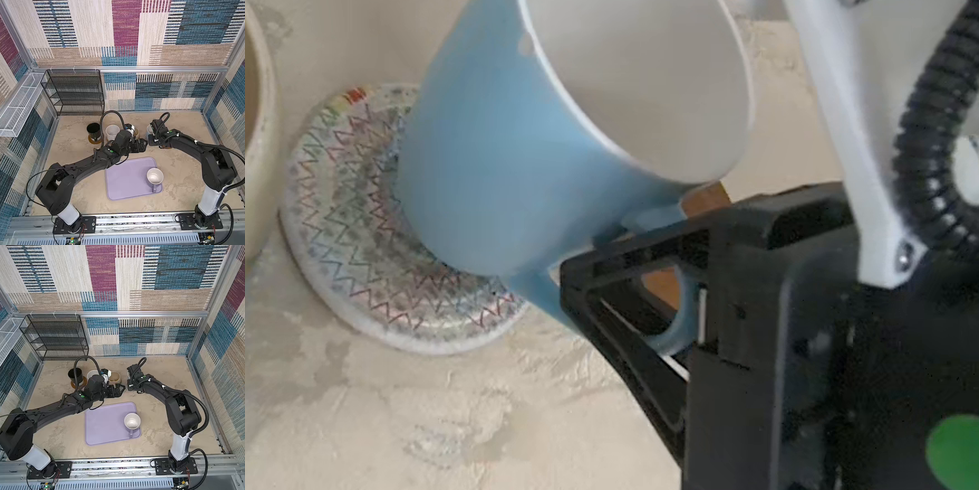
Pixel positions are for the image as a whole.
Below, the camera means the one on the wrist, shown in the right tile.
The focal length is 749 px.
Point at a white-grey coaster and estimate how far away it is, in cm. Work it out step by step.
Pixel: (367, 268)
Edge pixels: (317, 106), (450, 353)
Size in the image = √((450 − 317)² + (353 − 106)²) = 281 px
Real size ≈ 9.9 cm
Distance = focal length × real size ÷ size in the image = 749 × 9.9 ÷ 281 = 26.4 cm
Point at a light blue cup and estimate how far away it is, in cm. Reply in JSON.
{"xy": [532, 127], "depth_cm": 18.5}
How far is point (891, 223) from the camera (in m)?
0.136
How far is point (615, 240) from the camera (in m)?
0.220
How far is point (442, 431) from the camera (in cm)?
27.1
